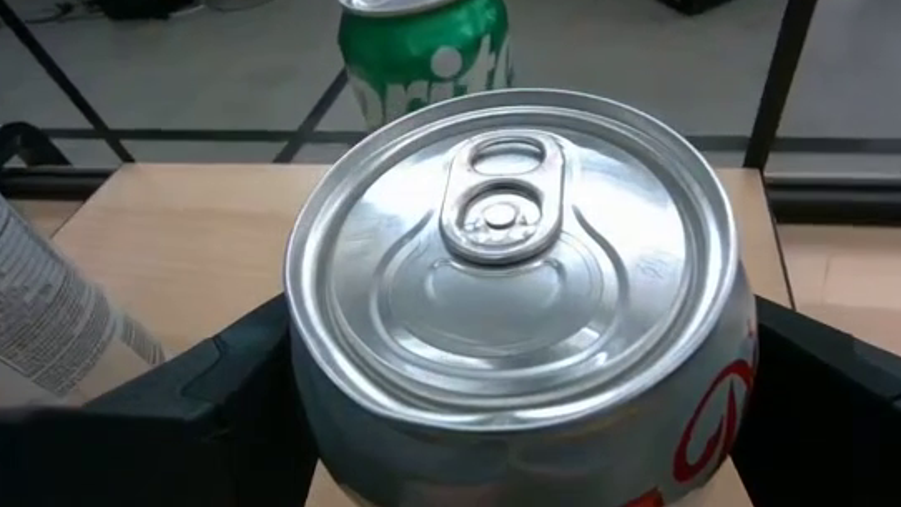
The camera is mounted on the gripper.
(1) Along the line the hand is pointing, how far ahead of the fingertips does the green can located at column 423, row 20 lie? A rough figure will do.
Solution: That'd be 10 cm.
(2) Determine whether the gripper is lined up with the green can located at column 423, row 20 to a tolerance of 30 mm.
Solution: No
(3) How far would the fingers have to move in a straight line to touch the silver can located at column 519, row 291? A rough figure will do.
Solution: Looks like 4 cm.
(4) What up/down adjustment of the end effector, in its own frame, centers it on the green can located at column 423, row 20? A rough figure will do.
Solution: It's 5 cm up in the gripper's frame.
